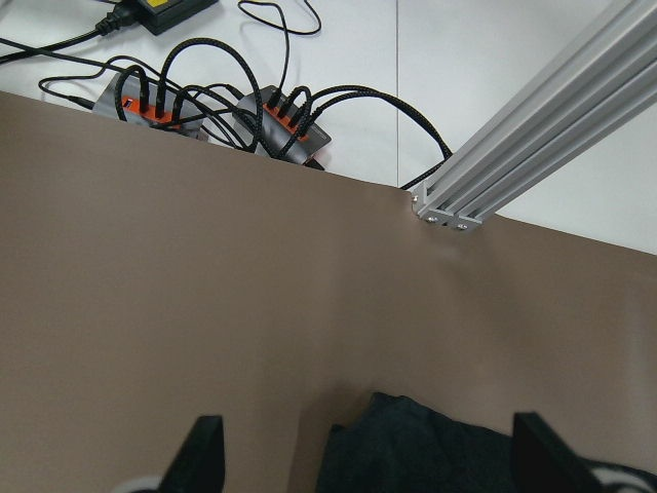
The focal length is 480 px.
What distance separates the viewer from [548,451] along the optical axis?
119mm

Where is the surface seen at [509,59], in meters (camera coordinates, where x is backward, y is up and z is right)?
(-0.751, 0.299, 0.284)

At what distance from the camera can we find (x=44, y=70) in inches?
18.20

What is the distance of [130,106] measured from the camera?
45.2cm

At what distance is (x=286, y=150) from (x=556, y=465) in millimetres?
386

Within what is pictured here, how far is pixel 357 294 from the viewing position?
1.328ft

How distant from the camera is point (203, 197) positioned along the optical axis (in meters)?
0.387

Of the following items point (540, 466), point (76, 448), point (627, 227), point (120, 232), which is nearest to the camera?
point (540, 466)

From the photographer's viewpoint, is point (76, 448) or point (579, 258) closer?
point (76, 448)

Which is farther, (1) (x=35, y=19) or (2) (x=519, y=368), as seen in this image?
(1) (x=35, y=19)

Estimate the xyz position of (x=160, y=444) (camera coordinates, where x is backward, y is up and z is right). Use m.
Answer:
(-0.306, -0.125, -0.108)

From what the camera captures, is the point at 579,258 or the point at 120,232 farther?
the point at 579,258

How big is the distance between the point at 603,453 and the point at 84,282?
1.489 ft

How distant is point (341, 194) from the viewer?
1.432 feet

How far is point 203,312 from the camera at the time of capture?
351 millimetres

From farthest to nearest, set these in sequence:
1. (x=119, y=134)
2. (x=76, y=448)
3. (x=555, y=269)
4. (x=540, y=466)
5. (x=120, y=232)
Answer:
(x=555, y=269) → (x=119, y=134) → (x=120, y=232) → (x=76, y=448) → (x=540, y=466)

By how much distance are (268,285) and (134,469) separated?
0.155m

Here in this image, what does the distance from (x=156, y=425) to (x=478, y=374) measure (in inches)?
10.44

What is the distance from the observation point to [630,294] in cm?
52.8

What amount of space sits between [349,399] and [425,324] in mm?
99

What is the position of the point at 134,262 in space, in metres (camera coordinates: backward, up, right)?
(-0.348, -0.010, -0.141)

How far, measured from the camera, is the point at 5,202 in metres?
0.332

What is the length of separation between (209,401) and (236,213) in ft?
0.487
